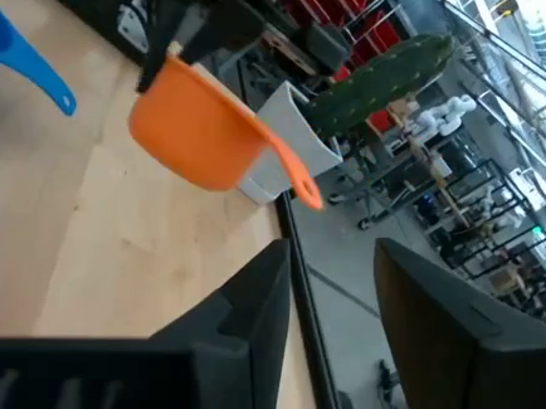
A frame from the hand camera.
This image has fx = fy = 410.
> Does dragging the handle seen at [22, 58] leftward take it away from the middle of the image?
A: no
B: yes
B
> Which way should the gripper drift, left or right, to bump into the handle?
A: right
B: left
B
